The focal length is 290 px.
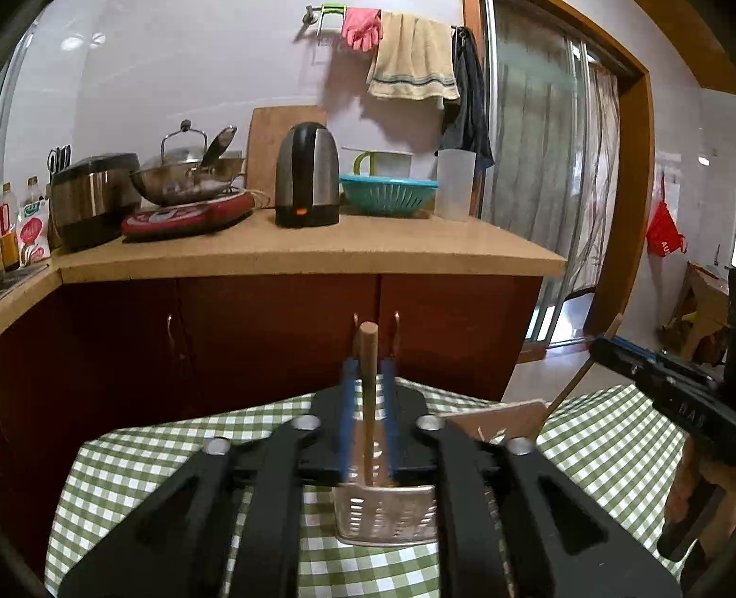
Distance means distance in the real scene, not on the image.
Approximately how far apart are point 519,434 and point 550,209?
156.9cm

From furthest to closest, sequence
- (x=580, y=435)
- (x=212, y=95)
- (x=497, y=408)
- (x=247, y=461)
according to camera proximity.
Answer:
(x=212, y=95), (x=580, y=435), (x=497, y=408), (x=247, y=461)

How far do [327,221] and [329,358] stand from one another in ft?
0.939

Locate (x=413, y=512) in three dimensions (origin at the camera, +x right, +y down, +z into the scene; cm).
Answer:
(3.3, 15.8, 16.9)

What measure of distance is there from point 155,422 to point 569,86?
7.471ft

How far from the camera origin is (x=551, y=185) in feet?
4.207

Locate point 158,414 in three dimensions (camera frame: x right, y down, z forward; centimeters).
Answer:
(-53.0, 29.5, 54.6)

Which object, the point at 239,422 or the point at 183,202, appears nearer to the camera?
the point at 239,422

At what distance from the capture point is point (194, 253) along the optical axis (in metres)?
0.420

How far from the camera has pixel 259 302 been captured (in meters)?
0.473

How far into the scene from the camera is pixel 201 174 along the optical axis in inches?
20.43

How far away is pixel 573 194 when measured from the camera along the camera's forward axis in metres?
1.207

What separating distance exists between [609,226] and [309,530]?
2.306 metres

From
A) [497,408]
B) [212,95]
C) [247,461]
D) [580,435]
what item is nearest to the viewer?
[247,461]

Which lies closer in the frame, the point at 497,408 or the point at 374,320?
the point at 497,408

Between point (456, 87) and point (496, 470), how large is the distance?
1028mm

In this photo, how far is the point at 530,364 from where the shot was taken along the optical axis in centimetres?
148.4

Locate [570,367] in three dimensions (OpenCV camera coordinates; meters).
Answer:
(1.263, 0.429, 1.448)

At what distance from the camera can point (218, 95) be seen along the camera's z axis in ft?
2.349

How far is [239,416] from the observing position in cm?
37.7

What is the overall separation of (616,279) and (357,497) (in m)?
2.181

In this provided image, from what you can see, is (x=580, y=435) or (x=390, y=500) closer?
(x=390, y=500)

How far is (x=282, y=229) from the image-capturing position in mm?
569
